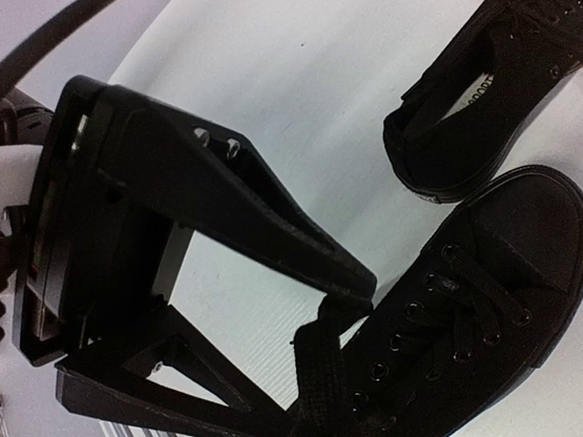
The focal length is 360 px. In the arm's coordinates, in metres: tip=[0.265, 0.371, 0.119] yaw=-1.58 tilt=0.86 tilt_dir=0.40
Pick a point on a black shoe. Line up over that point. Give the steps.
Black shoe: pixel (547, 23)
Spot straight below the gripper: (396, 374)
Gap right in the image ≈ 0.101 m
Gap up in the image ≈ 0.164 m
Image right, in the arm's axes = (cos(yaw), sin(yaw)) = (cos(-1.58), sin(-1.58)) = (-0.009, -1.000)
Image up, in the arm's axes = (-sin(yaw), cos(yaw)) = (1.000, -0.009)
Move = gap right · image right + gap up · image up = 0.101 · (-0.009, -1.000) + 0.164 · (1.000, -0.009) = (0.163, -0.102) m
New position = tip + move = (0.265, 0.371) + (0.163, -0.102) = (0.428, 0.269) m
Length of the move = √(0.163² + (-0.102)²) = 0.192 m
Lined up before the move (within 0.02 m)? 0.192 ≥ 0.02, so no
